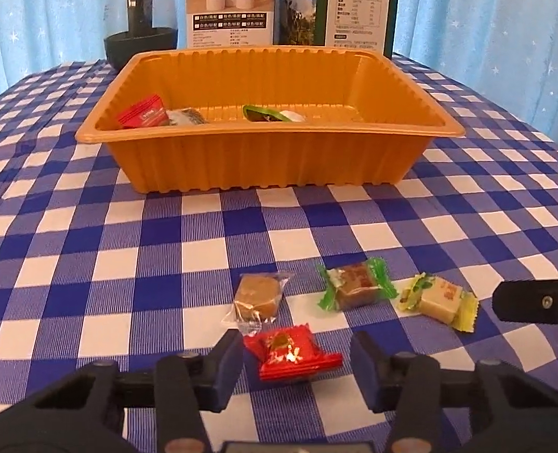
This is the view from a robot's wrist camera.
Operator: In this picture, how far from the camera is pixel [25, 447]?
Robot: 50 mm
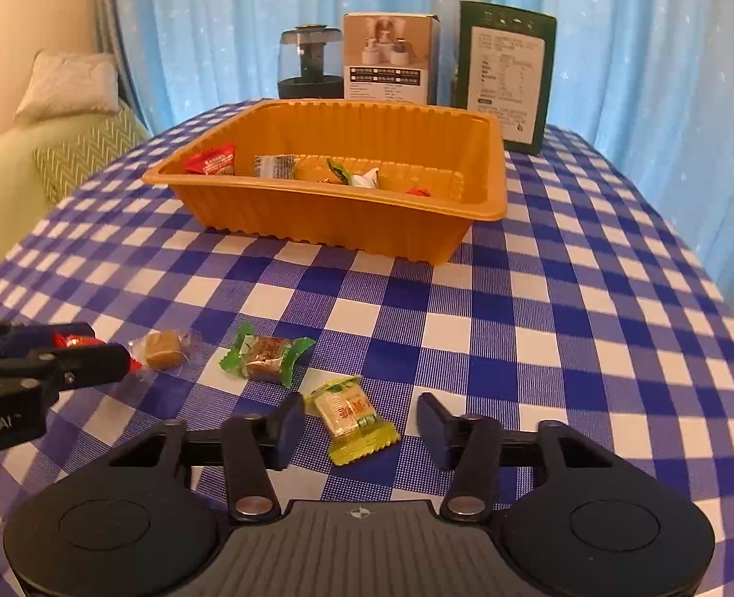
Operator: In this picture, how far from the camera is pixel [136, 337]?
Robot: 202 mm
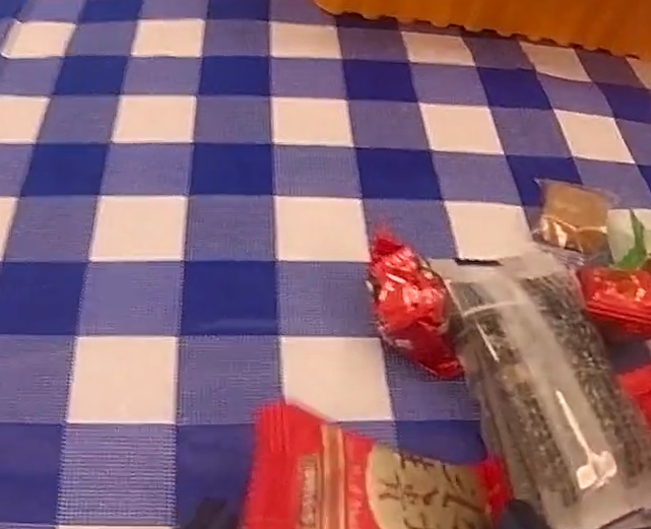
Operator: In this picture, how far from the camera is pixel [111, 290]?
Robot: 214 mm
